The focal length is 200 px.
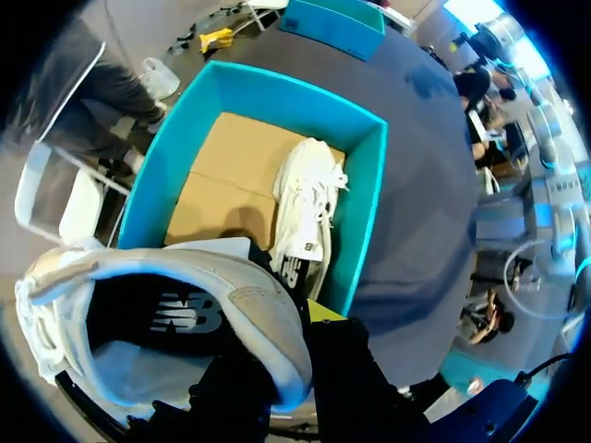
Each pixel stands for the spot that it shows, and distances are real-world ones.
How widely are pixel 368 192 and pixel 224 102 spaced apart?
30.9 centimetres

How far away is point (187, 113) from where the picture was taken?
218 mm

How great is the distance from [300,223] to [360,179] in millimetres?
124

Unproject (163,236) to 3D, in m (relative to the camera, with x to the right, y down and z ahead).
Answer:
(-0.232, 0.019, 0.293)

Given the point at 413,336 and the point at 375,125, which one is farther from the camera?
the point at 413,336

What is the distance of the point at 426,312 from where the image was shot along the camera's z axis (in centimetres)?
42.9

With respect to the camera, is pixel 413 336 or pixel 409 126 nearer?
pixel 413 336

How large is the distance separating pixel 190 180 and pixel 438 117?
0.834 meters

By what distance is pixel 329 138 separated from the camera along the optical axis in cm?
35.6

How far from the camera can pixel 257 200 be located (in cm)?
34.0

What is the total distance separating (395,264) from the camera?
40.6cm

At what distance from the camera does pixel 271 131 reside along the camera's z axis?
1.164 feet

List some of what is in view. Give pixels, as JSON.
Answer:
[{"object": "white shoe", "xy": [242, 297]}]

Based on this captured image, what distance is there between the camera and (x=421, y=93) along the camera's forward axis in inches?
19.67

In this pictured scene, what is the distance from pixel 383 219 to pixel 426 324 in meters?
0.366

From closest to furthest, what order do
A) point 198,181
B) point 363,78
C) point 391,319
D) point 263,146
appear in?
point 198,181
point 263,146
point 391,319
point 363,78

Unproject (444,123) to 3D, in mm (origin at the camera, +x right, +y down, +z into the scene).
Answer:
(595, -406, 516)

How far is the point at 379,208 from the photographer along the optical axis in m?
0.403
